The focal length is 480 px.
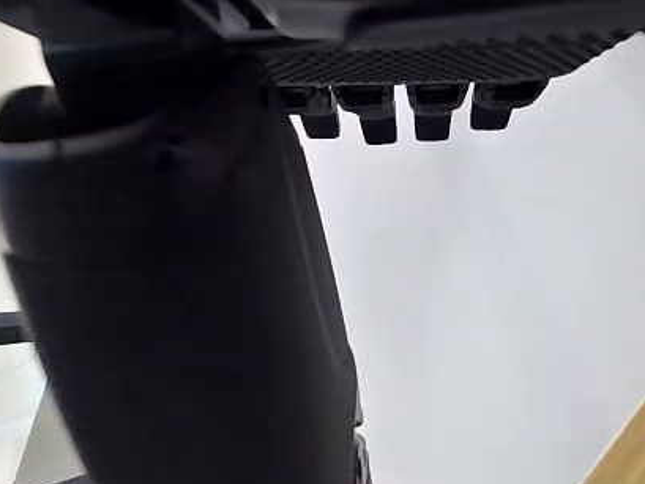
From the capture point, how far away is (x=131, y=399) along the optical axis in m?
0.057

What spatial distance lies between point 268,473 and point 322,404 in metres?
0.011

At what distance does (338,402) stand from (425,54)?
56 millimetres

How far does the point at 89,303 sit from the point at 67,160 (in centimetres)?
1.5

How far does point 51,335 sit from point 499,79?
7.7cm

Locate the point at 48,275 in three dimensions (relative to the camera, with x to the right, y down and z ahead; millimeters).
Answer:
(-27, 3, 51)

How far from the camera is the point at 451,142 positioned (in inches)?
10.89

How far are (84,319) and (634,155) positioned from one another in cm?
24.5

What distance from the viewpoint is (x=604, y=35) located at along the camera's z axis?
5.7cm

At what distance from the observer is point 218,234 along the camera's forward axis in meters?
0.053

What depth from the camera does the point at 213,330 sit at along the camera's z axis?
5.6 centimetres

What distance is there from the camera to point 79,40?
49mm

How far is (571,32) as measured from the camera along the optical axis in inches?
2.16

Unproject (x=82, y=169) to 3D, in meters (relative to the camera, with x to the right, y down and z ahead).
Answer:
(-0.023, -0.007, 0.048)

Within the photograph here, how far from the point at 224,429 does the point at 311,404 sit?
1.2cm

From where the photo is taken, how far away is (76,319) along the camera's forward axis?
0.172 feet

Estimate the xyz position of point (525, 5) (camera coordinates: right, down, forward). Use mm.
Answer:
(23, -26, 48)

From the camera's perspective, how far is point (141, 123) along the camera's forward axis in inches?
1.97
